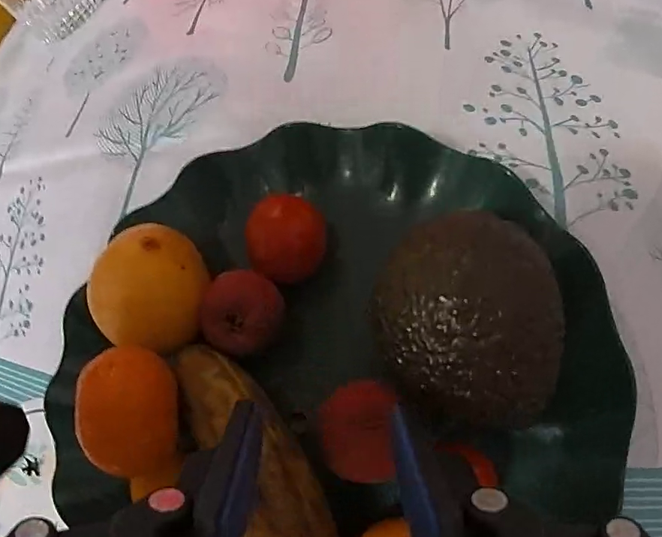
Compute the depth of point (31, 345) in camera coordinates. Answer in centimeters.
About 23.0 centimeters from the camera.
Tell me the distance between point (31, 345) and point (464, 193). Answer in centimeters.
24.9 centimeters or so.
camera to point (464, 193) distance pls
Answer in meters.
I'd estimate 0.172 meters.
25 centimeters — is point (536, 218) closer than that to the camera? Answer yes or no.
yes
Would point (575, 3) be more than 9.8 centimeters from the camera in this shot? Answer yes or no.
yes
